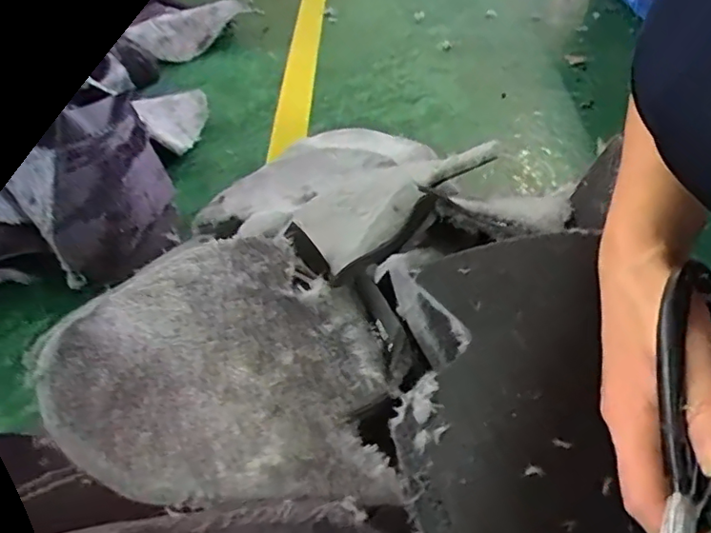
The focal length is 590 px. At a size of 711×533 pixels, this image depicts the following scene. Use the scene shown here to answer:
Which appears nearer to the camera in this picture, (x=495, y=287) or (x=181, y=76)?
(x=495, y=287)

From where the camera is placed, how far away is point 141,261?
0.601 meters

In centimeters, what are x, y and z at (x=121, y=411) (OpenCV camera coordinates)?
(-12.5, 7.8, 31.6)

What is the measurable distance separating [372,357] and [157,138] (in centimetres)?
47.9

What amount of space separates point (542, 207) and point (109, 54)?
69.3 cm

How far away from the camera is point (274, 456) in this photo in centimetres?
30.7

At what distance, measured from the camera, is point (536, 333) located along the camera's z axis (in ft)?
1.058

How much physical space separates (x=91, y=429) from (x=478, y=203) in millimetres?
283

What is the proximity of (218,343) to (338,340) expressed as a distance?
7.8 cm

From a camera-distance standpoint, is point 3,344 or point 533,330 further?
point 3,344

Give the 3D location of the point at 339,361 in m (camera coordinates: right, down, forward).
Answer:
(-0.010, 0.061, 0.379)

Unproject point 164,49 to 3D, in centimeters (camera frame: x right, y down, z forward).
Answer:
(-32.2, -36.7, 99.6)

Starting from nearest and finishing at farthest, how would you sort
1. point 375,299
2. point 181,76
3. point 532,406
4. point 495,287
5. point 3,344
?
1. point 532,406
2. point 495,287
3. point 375,299
4. point 3,344
5. point 181,76

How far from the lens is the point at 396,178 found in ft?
1.884

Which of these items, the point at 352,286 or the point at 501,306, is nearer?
the point at 501,306

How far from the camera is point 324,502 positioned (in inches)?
10.94

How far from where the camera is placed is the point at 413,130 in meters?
0.777

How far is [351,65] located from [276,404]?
74.0 cm

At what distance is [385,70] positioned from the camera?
3.013 ft

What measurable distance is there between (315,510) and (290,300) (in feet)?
0.556

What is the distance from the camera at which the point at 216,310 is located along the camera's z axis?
1.272 ft

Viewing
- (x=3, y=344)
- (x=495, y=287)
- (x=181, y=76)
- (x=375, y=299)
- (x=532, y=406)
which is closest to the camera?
(x=532, y=406)

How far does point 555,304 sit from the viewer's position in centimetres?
32.7
